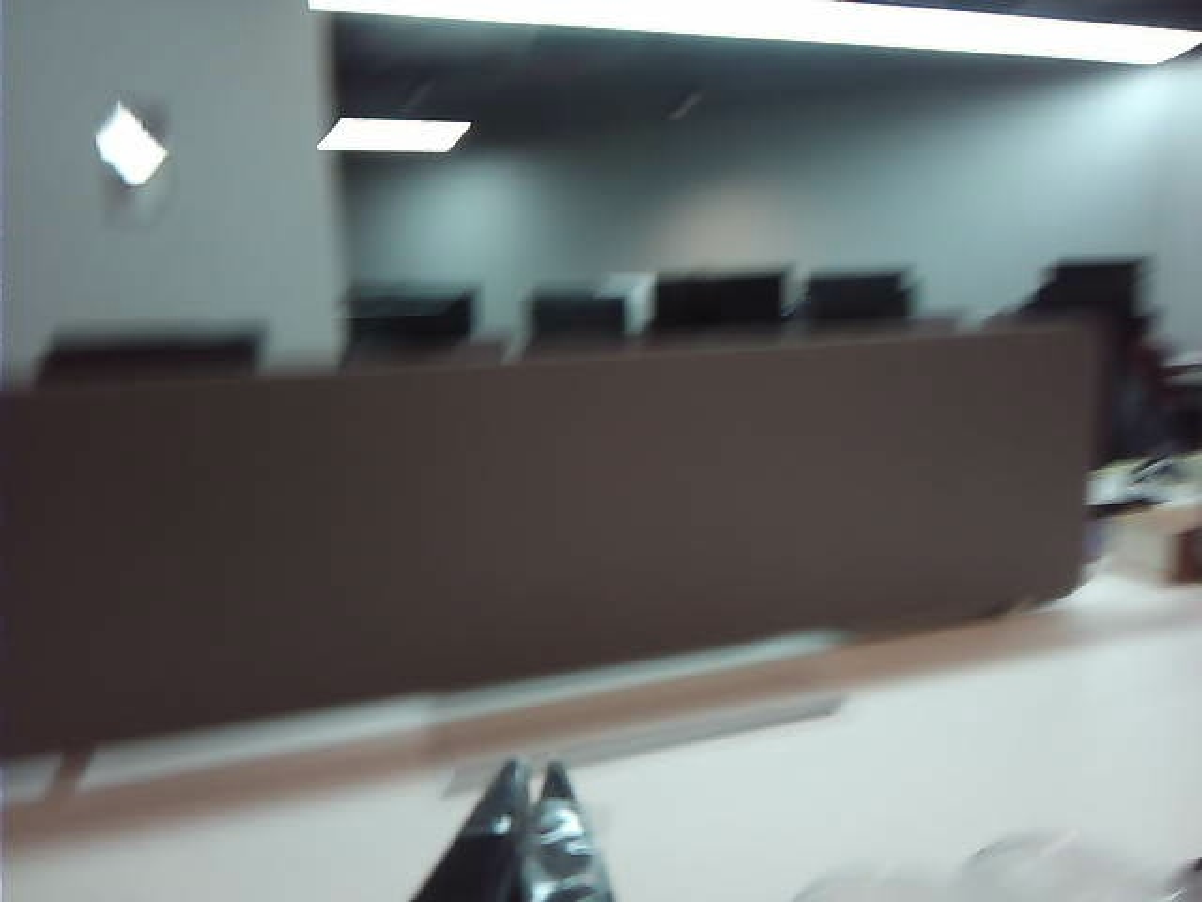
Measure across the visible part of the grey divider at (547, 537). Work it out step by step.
Physical size ~ 31.5 cm
Edge pixels: (536, 363), (556, 669)
Size in the image = sqrt((556 - 536)**2 + (669 - 363)**2) = 307 px
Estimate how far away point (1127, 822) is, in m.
0.612
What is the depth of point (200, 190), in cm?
207.7
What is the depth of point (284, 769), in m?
0.757
